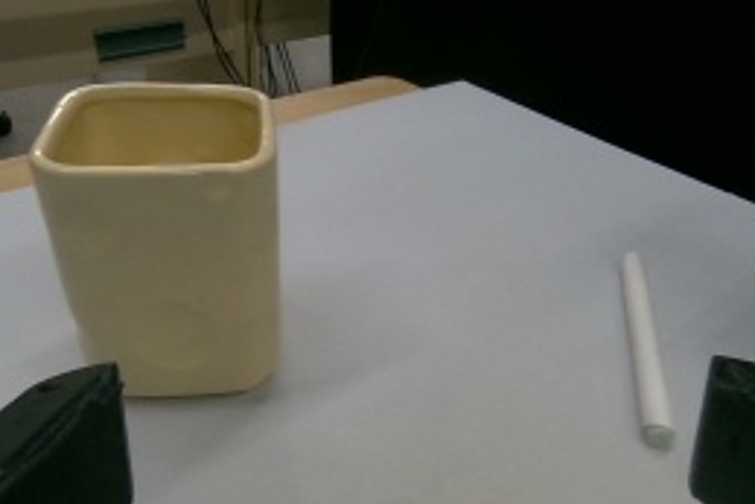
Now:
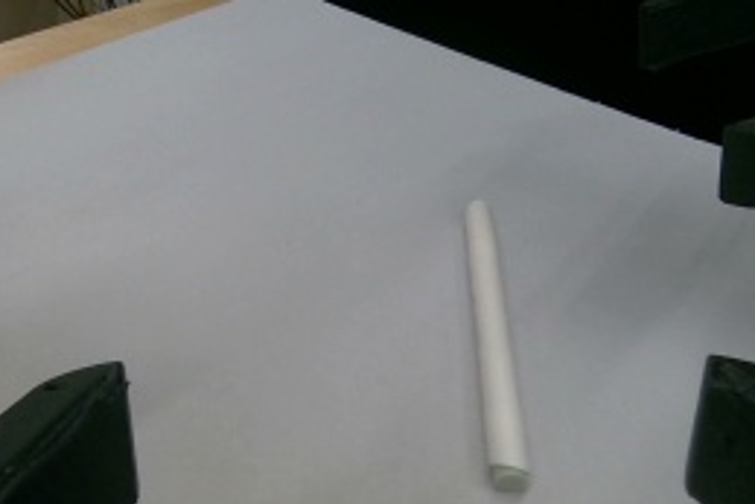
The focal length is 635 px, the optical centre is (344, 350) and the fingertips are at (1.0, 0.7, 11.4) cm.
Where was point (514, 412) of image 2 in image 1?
[663, 392]
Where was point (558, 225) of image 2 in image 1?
[697, 281]
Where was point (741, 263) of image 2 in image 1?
out of view
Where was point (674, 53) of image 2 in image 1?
out of view
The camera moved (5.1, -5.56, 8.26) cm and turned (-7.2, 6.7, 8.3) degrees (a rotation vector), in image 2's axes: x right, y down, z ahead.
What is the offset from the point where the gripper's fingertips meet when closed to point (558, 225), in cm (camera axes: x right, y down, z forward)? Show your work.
In image 1: (697, 281)
Lens distortion: small
Corrected for the turn = (697, 281) rotated by (7.2, -6.7, -8.3) degrees = (595, 161)
Disparity in y = 161 - 225 = -64 px
Pixels from centre = 161 - 350 = -189 px
Depth = (focal length × move down - pixels from centre × move ahead) / disparity = (635 × (-5.56) - (-189) × 8.26) / (-64) = (-3530.6 - (-1561.14)) / (-64) = -1969.46 / (-64) = 30.8 cm
Right of the camera = (x - centre x) × depth / focal length = (558 - 344) × 30.8 / 635 = 10.4 cm
Down from the camera = (y - centre y) × depth / focal length = (225 - 350) × 30.8 / 635 = -6.1 cm
From the fingertips = (right, down, depth) - fingertips = (10.4, -6.1, 30.8) - (1.0, 0.7, 11.4) = (9.4, -6.8, 19.4) cm
Between the fingers? no
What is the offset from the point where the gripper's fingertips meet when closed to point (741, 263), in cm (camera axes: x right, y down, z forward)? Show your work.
In image 1: out of view, so can't triangulate
Depth ≈ 28.8 cm
Right of the camera ≈ 18.2 cm
Down from the camera ≈ -4.0 cm
From the fingertips = (right, down, depth) - fingertips = (18.2, -4.0, 28.8) - (1.0, 0.7, 11.4) = (17.2, -4.7, 17.4) cm
Between the fingers? no
